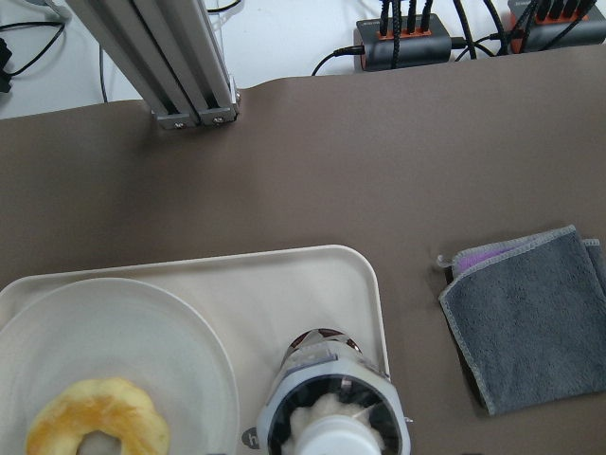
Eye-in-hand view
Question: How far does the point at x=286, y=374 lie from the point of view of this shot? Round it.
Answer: Roughly 0.20 meters.

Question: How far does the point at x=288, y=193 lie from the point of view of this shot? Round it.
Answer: Roughly 0.37 meters.

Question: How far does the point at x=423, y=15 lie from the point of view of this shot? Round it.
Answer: Roughly 0.46 meters.

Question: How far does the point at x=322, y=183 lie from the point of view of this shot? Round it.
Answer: Roughly 0.37 meters.

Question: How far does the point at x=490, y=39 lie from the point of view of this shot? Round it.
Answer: Roughly 0.48 meters.

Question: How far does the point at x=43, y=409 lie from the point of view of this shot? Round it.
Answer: Roughly 0.32 meters.

